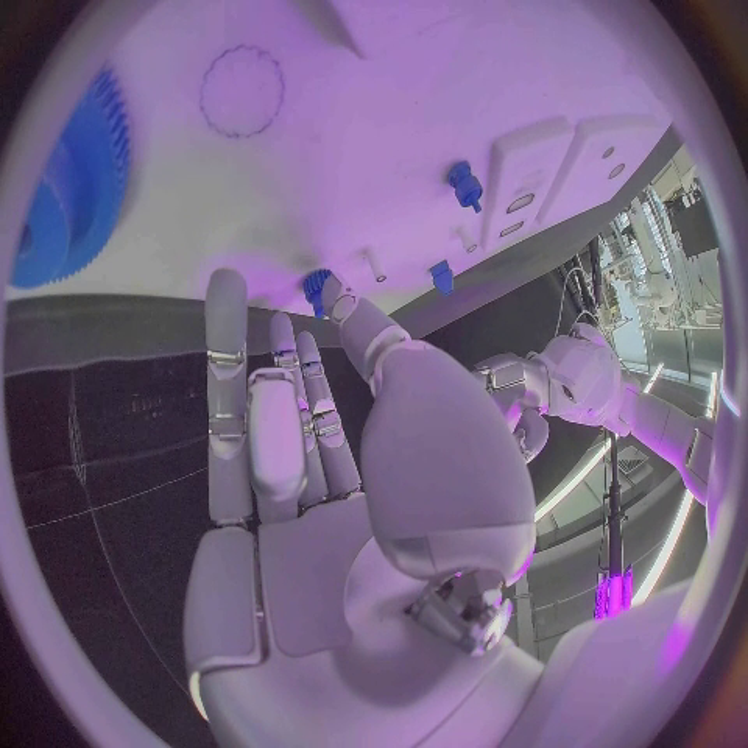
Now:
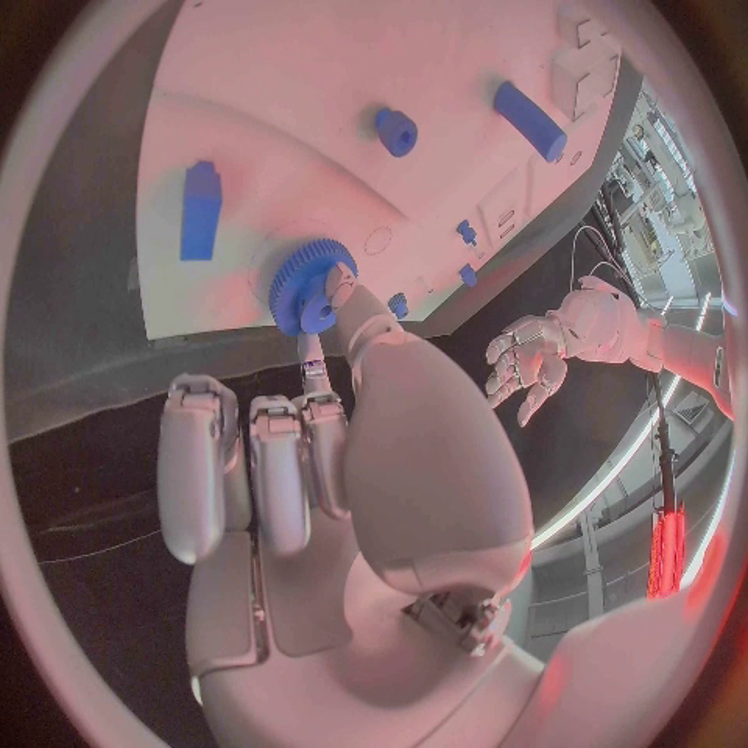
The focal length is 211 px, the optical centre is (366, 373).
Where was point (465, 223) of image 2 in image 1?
[466, 170]
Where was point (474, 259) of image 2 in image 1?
[456, 257]
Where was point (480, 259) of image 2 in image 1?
[464, 260]
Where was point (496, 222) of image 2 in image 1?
[507, 202]
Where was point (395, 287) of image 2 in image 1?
[315, 255]
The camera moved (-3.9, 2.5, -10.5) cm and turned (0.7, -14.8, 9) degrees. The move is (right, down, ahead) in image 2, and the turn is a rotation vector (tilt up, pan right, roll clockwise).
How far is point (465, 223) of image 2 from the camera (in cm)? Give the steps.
Same point in image 1: (466, 170)
Lens distortion: too large to triangulate
Estimated depth ≈ 17.5 cm
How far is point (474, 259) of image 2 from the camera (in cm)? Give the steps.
Same point in image 1: (456, 257)
Lens distortion: too large to triangulate
Estimated depth ≈ 26.2 cm
